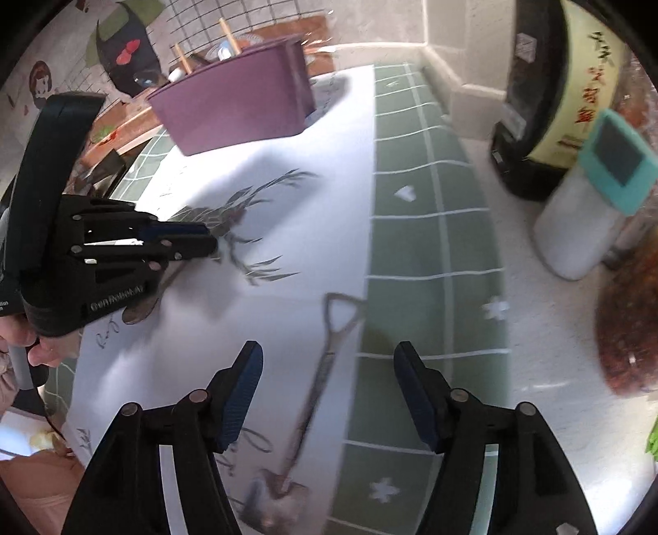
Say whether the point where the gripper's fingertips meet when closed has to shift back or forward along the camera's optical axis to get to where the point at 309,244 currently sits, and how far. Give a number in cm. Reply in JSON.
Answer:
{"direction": "forward", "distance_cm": 4.2}

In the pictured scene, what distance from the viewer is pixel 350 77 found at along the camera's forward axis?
0.930 feet

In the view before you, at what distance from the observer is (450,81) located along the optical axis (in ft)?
0.56

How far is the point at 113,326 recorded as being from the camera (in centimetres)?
17.5

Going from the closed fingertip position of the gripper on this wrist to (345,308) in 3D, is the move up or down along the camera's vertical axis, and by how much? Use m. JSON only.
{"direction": "up", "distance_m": 0.020}

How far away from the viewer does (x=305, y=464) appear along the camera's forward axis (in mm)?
109

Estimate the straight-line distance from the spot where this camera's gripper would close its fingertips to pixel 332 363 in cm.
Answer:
1.0

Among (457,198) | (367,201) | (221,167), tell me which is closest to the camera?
(457,198)

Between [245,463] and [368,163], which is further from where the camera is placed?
[368,163]

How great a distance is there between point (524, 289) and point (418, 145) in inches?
5.57

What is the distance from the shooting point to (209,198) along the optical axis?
21.9 centimetres

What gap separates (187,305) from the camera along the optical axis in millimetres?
168

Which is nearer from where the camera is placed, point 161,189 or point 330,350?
point 330,350

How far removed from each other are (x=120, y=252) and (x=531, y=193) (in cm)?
29.3

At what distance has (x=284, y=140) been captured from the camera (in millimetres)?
238

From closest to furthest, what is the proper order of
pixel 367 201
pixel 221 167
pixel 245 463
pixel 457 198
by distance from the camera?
1. pixel 245 463
2. pixel 457 198
3. pixel 367 201
4. pixel 221 167

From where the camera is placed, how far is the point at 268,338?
146 mm

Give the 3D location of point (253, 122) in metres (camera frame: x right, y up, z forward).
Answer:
(-0.080, 0.167, 0.224)

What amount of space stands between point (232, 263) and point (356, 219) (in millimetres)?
95

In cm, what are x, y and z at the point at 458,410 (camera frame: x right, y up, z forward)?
(4.2, -4.2, 6.6)

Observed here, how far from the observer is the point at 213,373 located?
0.465ft

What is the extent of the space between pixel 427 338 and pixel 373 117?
226 millimetres

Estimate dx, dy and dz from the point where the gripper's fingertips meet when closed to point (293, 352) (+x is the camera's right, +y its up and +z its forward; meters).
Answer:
(-0.021, -0.005, 0.010)

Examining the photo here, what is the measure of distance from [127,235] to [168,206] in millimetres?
101

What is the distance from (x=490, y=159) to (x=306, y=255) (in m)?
0.19

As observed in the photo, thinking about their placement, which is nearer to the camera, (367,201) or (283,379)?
(283,379)

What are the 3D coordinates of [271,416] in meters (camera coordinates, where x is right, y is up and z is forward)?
(-0.032, -0.077, 0.125)
